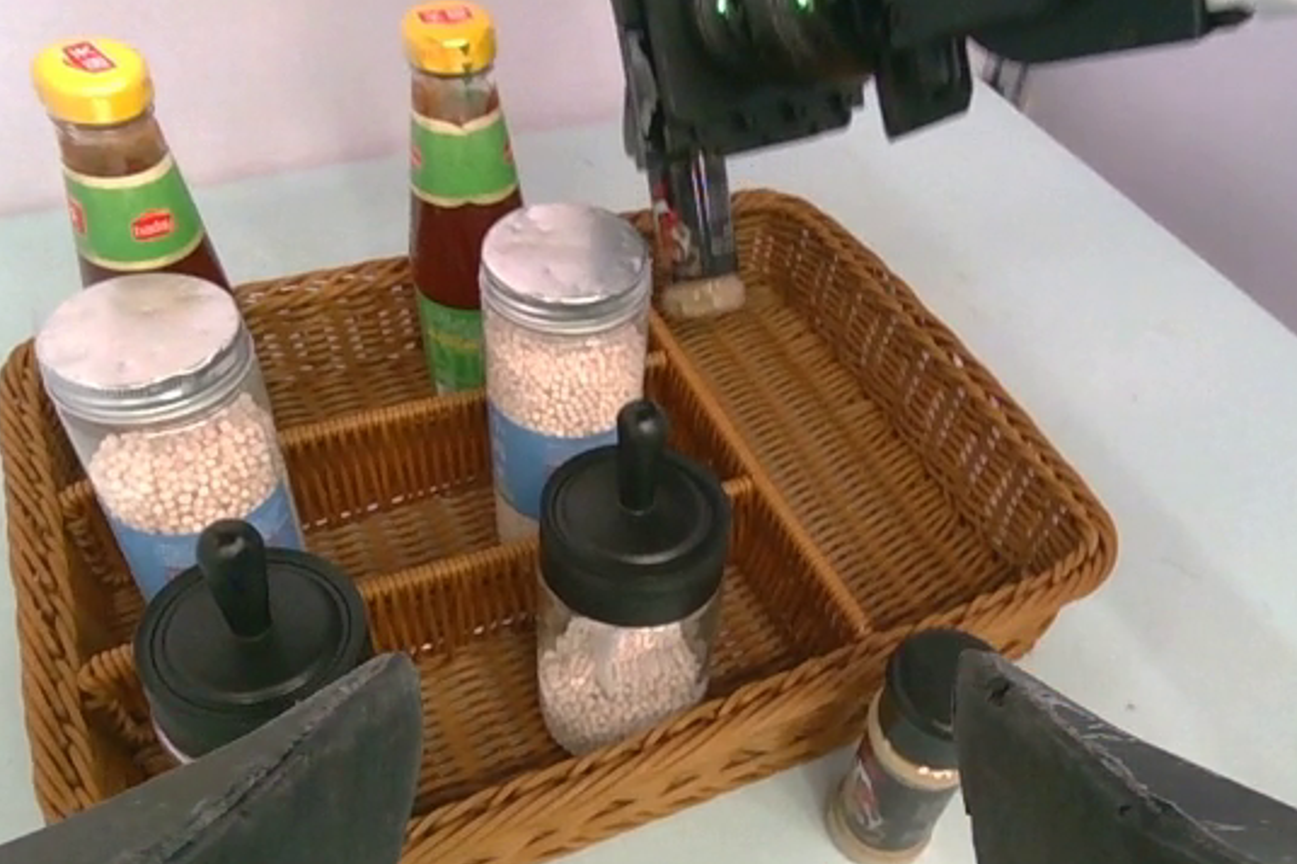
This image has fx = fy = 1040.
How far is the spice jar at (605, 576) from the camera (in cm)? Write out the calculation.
Actual span ≈ 5.6 cm
Edges: (542, 574), (718, 580)
Span in pixels = √((718 - 542)² + (580 - 574)²) = 176 px
Depth = focal length × actual span / span in pixels = 1040 × 5.6 / 176 = 33.1 cm
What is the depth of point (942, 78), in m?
0.28
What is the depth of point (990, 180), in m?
0.71
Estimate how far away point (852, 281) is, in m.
0.53
